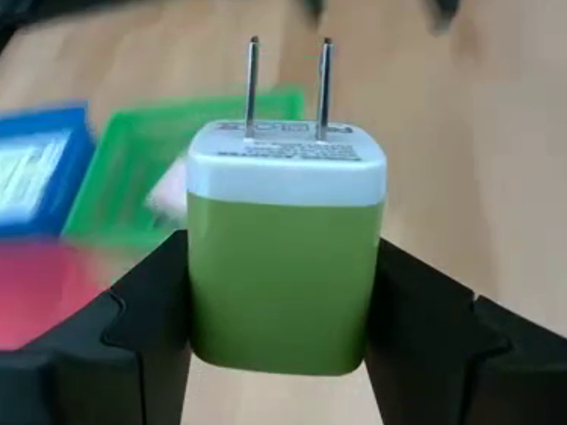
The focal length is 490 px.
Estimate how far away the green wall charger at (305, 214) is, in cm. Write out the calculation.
Actual span ≈ 3.1 cm
Edges: (188, 214), (381, 214)
Span in the image = 381 - 188 = 193 px
Distance = focal length * actual span / span in the image = 490 * 3.1 / 193 = 7.9 cm
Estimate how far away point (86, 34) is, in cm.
59.4
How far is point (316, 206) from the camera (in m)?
0.076
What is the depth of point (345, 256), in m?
0.078
